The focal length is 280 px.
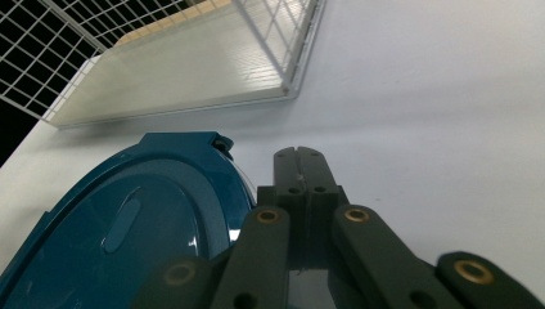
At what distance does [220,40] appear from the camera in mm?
279

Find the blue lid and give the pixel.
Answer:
[129,237]

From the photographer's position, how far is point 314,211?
81 millimetres

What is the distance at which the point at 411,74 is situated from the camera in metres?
0.168

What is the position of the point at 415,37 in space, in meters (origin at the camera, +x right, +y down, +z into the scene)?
(0.094, -0.076, 0.181)

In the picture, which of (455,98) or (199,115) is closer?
(455,98)

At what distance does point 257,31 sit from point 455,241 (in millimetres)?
145

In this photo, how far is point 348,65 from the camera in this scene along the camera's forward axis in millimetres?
197

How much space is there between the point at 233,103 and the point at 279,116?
0.158ft

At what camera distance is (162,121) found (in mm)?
274

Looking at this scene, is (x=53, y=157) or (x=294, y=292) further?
(x=53, y=157)

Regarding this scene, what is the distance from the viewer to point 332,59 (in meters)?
0.208

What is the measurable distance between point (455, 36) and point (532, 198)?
106 millimetres

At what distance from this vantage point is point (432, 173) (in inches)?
5.19

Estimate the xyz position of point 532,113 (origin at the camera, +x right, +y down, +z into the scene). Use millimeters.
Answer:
(118, -18, 125)

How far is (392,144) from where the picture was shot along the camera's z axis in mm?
149

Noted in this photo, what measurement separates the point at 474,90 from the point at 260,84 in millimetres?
132
